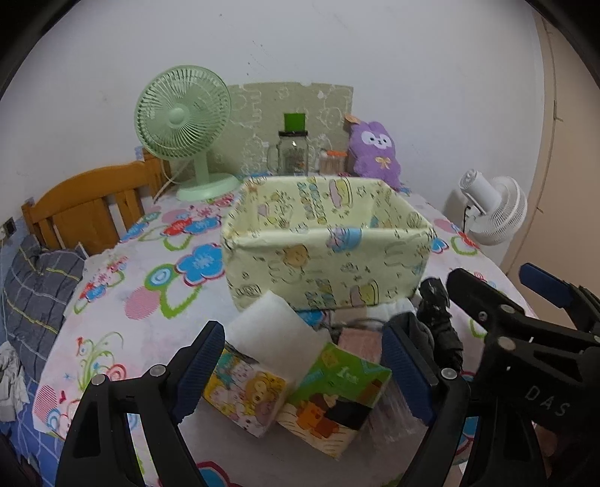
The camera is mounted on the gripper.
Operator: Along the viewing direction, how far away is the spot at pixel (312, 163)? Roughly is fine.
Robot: 66cm
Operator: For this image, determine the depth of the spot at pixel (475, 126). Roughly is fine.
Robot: 59cm
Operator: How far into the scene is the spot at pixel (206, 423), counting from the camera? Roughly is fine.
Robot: 14cm
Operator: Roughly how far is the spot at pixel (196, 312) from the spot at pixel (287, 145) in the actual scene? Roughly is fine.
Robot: 43cm
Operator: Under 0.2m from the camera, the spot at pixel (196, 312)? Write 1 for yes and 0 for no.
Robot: 0
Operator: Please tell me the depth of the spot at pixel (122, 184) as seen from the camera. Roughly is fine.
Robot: 55cm
